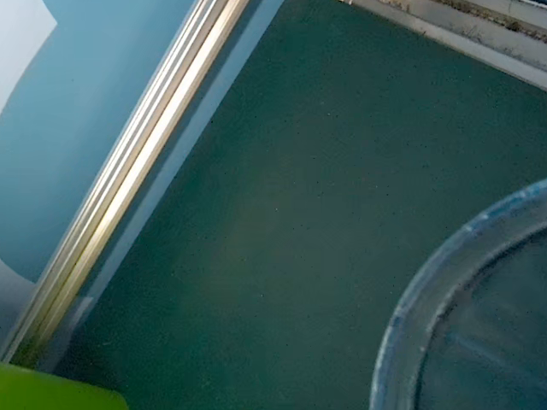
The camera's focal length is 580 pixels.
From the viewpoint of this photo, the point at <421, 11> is 18.4 inches away.
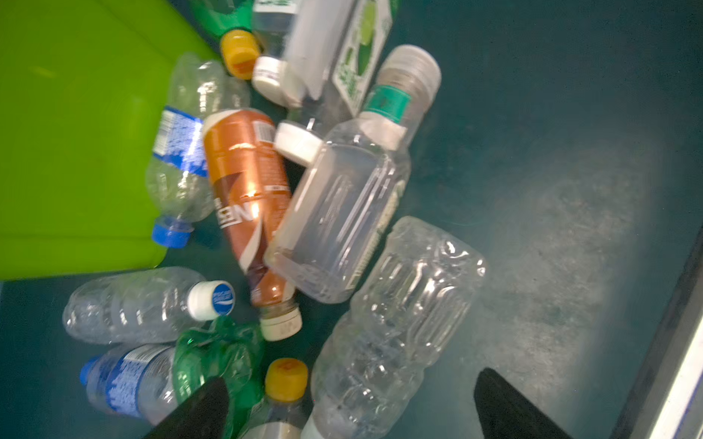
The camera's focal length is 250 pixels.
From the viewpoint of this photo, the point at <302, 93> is 6.9 inches away.
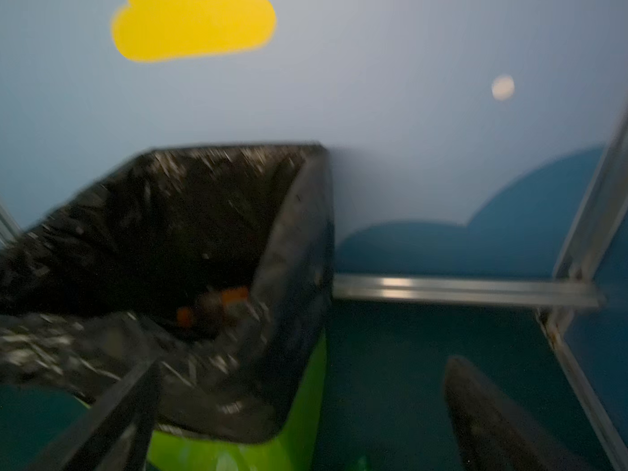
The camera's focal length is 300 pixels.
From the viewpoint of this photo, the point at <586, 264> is 20.6 inches away.
